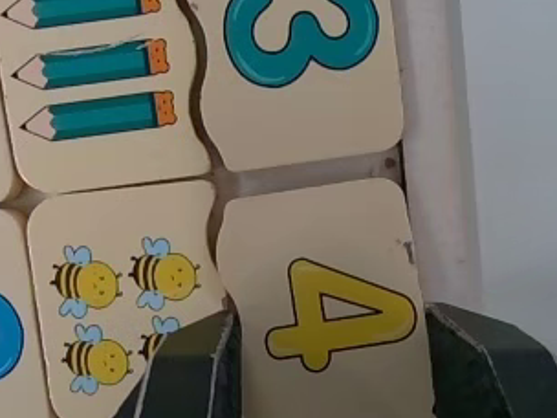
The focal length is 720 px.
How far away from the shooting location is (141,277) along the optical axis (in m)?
0.105

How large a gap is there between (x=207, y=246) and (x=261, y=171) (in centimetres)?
1.3

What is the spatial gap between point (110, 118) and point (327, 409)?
0.051 meters

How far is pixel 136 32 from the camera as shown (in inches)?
4.06

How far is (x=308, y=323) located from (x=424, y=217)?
0.93 inches

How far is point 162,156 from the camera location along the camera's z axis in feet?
0.341

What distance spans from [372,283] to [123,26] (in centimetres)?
4.9

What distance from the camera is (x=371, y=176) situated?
0.345 ft

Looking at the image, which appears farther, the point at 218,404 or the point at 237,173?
the point at 237,173

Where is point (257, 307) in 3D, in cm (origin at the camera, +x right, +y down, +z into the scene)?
(-0.3, 1.4, 10.0)

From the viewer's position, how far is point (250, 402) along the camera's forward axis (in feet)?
0.321

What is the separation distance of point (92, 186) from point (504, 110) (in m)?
0.060

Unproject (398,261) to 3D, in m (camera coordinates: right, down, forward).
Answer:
(0.017, 0.007, 0.099)

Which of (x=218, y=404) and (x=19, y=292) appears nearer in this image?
(x=218, y=404)

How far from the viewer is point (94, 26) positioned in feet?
0.337

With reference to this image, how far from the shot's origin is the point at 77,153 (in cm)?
10.4

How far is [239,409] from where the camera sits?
0.306 feet

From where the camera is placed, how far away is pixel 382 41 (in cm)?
10.4

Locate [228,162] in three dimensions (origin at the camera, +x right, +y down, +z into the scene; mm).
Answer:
(-7, -6, 104)

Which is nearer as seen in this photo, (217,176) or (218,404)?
(218,404)
